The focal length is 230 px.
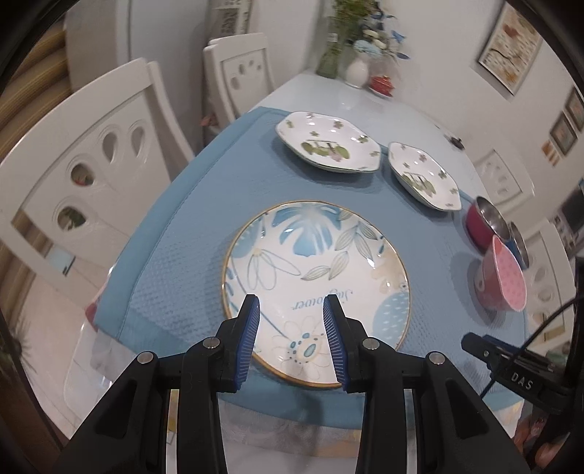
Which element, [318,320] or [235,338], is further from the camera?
[318,320]

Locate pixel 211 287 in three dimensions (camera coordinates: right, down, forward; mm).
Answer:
(-77, 43, 209)

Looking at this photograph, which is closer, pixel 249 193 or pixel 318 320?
pixel 318 320

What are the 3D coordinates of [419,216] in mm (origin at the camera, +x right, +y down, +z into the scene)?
(220, -47, 332)

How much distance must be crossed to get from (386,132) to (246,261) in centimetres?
52.6

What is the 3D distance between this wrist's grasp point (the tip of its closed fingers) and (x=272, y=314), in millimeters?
80

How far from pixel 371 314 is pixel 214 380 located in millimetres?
196

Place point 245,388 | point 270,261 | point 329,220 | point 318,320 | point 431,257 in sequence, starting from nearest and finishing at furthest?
point 245,388
point 318,320
point 270,261
point 329,220
point 431,257

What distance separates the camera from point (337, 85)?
0.682 metres

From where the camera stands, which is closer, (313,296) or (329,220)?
(313,296)

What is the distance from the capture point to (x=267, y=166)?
12.43 inches

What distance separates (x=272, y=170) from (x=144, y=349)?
10.94 inches

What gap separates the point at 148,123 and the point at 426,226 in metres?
0.504

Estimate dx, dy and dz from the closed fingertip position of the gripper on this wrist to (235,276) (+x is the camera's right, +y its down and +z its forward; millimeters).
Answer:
(-49, -4, 69)

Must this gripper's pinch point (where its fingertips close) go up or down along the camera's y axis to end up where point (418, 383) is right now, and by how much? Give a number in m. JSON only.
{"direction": "down", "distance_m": 0.017}

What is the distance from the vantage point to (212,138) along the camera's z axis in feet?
3.732

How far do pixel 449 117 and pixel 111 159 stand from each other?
1223 millimetres

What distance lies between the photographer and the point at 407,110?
73.4cm

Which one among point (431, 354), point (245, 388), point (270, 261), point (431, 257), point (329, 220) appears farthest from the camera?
point (431, 257)

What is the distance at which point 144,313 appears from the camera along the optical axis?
17.6cm

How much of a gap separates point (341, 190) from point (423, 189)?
199mm

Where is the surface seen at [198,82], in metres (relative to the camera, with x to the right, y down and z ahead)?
(-0.464, -0.821, 0.858)

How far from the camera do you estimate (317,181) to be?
12.51 inches

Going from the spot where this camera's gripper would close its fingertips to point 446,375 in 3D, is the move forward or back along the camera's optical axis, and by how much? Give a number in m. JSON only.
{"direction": "back", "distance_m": 0.078}

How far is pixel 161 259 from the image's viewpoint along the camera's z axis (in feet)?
0.689

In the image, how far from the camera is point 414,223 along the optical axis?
319 mm

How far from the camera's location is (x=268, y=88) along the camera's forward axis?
642 mm
